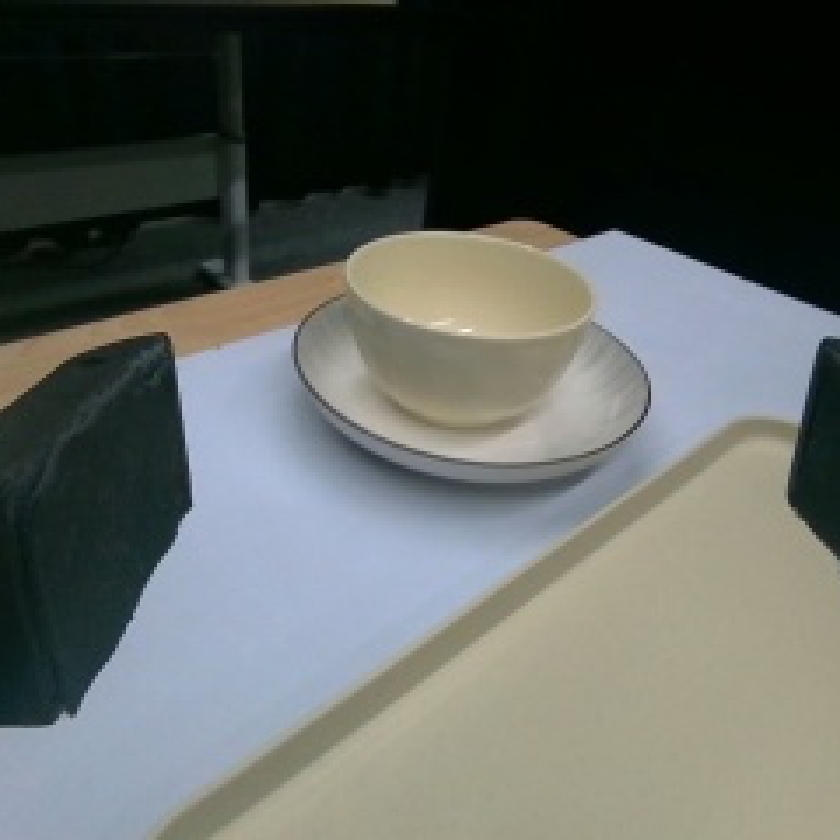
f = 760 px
Looking at this photo, what's the depth of the white saucer?
A: 13.5 cm B: 22.7 cm C: 38.2 cm D: 64.2 cm
C: 38.2 cm
the bowl, width
A: 14.9 cm B: 10.5 cm
B: 10.5 cm
